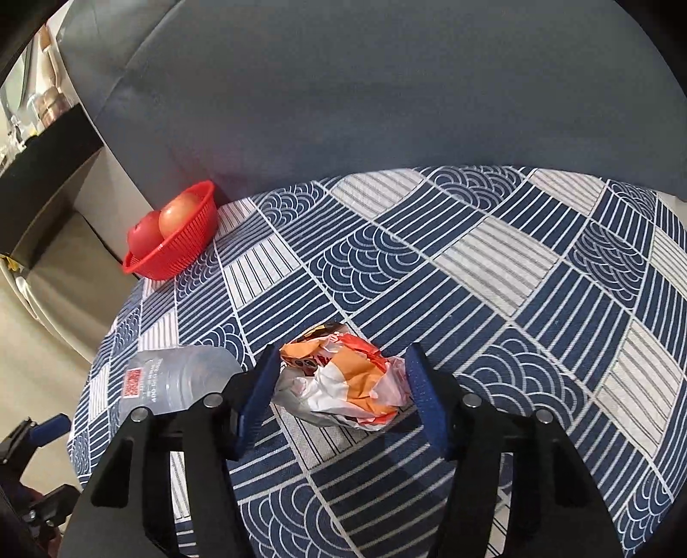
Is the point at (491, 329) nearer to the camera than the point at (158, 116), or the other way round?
the point at (491, 329)
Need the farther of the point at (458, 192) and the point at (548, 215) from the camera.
the point at (458, 192)
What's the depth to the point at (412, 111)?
approx. 24 centimetres
